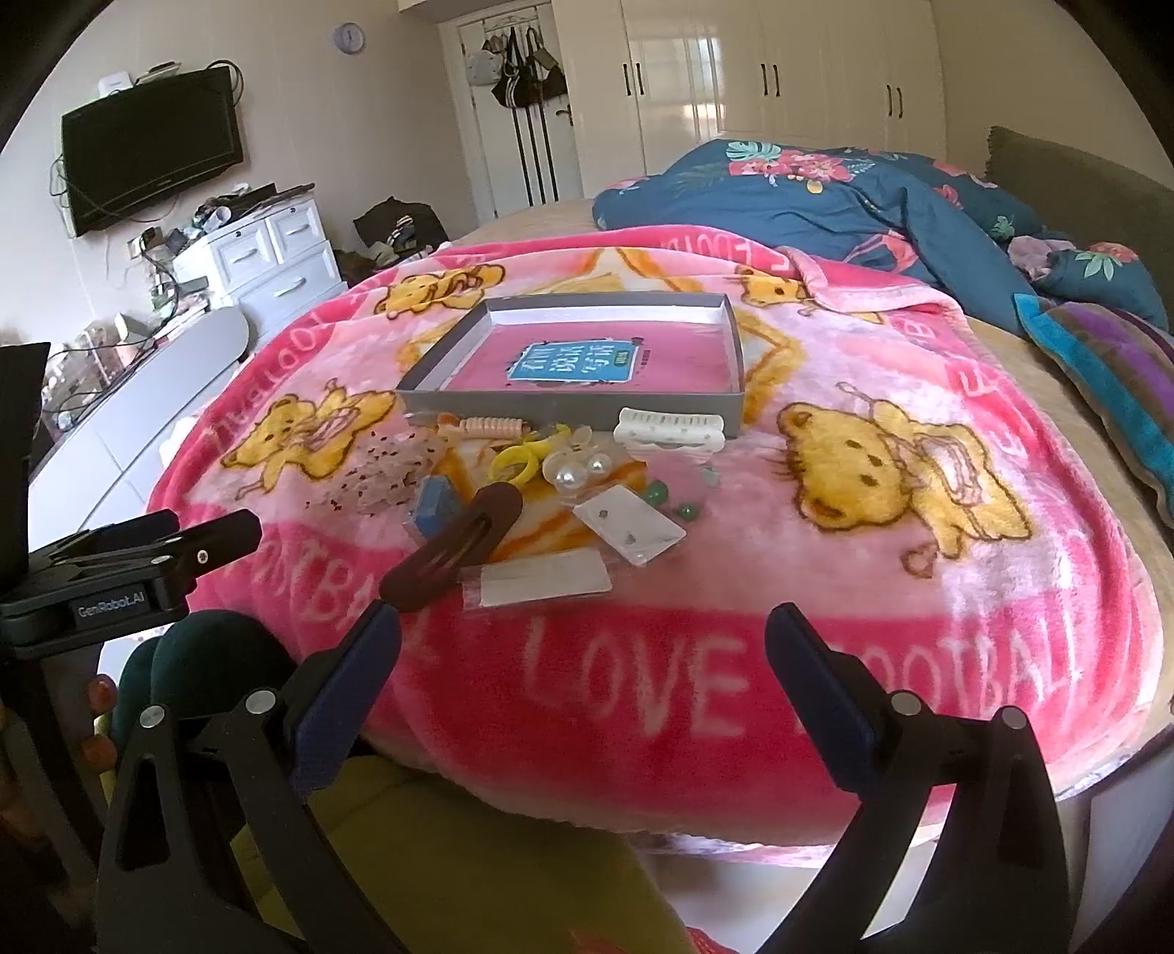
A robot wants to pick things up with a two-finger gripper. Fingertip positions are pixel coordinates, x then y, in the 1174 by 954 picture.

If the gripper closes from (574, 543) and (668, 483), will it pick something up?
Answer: Yes

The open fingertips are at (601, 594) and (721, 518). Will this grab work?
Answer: No

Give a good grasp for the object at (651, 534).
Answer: [[586, 550], [674, 490]]

